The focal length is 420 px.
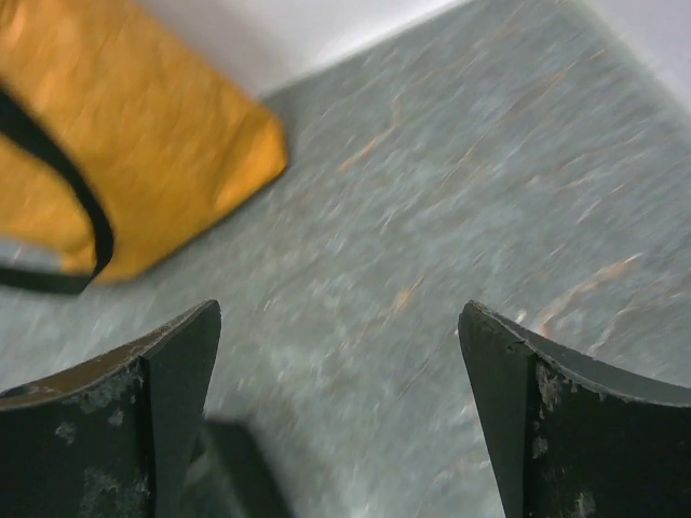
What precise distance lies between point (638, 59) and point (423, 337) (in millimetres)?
331

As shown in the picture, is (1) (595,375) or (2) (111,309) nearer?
(1) (595,375)

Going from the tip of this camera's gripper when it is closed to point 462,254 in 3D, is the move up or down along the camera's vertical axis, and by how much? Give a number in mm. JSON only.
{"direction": "up", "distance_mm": 23}

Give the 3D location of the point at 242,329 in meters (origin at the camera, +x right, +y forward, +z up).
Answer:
(-0.099, 0.413, -0.067)

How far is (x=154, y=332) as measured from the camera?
0.370 feet

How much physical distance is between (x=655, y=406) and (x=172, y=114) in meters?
0.396

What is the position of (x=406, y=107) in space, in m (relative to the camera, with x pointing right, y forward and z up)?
(0.069, 0.462, 0.168)

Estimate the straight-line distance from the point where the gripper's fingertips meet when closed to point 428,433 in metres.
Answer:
0.215

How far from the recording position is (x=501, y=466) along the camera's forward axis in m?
0.112

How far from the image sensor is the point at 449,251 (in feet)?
1.231

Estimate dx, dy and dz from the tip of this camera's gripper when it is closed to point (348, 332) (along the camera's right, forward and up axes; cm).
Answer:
(0.6, 22.6, -4.6)

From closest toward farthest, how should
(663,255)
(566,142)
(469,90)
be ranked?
(663,255)
(566,142)
(469,90)

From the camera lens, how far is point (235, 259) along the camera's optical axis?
0.453 metres

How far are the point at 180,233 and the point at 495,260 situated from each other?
313mm

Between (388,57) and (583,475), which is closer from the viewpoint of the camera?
(583,475)

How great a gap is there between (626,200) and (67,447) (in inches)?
15.66

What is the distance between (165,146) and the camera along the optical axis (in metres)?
0.377

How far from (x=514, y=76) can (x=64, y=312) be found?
579mm

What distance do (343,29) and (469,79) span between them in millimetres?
168

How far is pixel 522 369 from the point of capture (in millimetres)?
98

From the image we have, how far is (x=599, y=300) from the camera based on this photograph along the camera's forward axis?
1.044ft

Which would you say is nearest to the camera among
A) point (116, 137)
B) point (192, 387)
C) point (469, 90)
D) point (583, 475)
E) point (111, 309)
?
point (583, 475)

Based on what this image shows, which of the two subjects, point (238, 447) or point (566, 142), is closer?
point (238, 447)

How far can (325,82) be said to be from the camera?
52.4cm

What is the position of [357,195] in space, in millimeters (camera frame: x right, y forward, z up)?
(15, 434, 66)

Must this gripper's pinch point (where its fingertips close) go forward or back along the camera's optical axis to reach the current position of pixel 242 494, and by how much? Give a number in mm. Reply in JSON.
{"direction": "forward", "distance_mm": 138}

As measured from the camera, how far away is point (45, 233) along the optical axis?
0.374m
